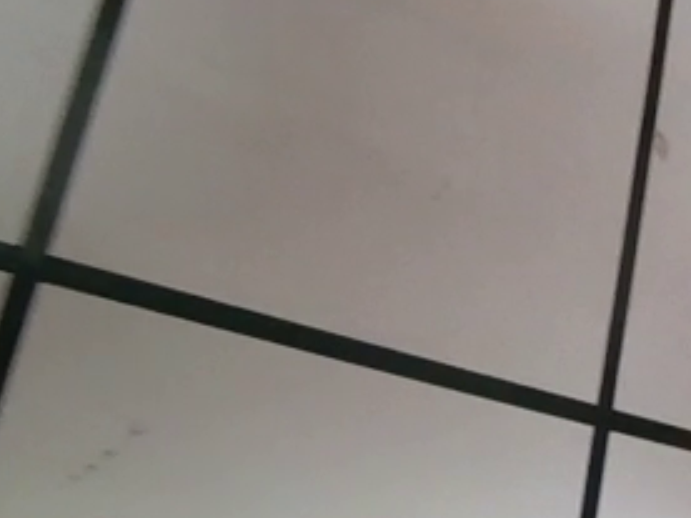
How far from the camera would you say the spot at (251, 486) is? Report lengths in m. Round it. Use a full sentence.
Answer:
The range from the camera to the spot at (251, 486) is 0.15 m.
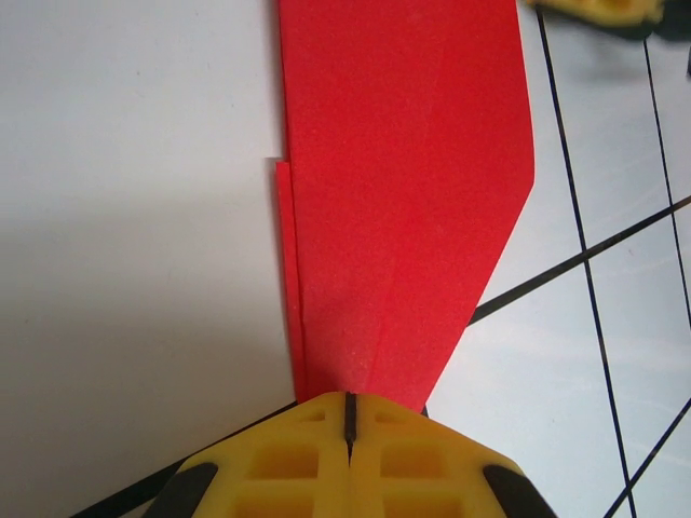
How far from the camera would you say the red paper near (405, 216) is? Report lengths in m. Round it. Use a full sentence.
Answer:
The range from the camera to the red paper near (405, 216) is 0.11 m.
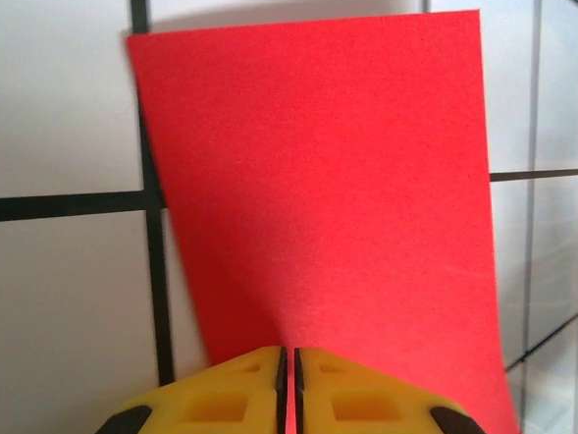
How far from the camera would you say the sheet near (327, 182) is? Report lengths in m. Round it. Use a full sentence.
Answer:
The range from the camera to the sheet near (327, 182) is 0.10 m.
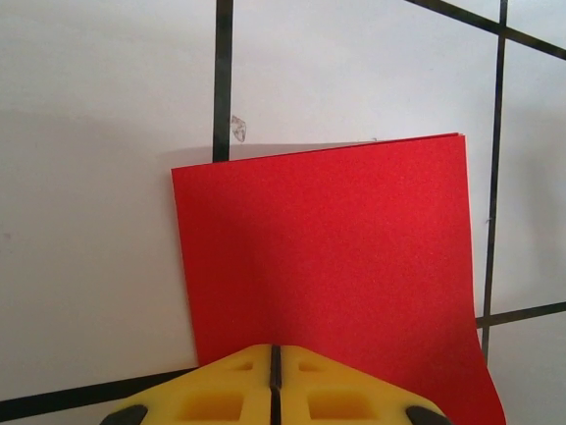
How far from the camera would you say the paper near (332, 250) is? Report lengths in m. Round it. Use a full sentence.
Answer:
The range from the camera to the paper near (332, 250) is 0.10 m.
